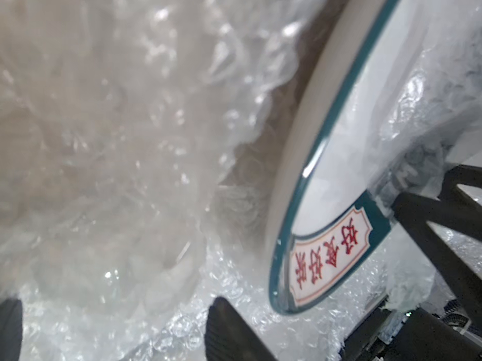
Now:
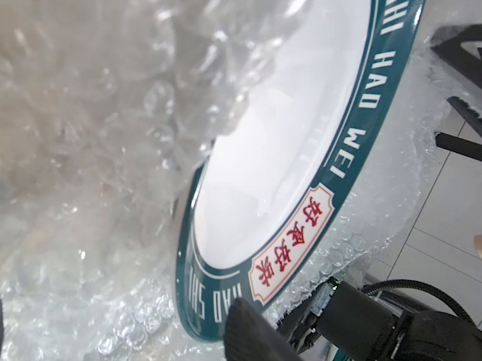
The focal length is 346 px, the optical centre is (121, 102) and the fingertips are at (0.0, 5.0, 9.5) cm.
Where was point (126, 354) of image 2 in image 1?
out of view
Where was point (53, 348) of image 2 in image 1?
[77, 354]
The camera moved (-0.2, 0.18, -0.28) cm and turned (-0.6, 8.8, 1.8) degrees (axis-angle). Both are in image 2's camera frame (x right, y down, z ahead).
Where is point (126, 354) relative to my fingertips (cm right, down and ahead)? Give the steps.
In image 1: out of view, so can't triangulate
Depth by eye ≈ 14.4 cm
Right of the camera ≈ 0.2 cm
Down from the camera ≈ 9.8 cm
Offset = (right, down, depth) - fingertips = (0.2, 9.8, 14.4) - (0.0, 5.0, 9.5) = (0.2, 4.8, 4.9) cm
Between the fingers? no
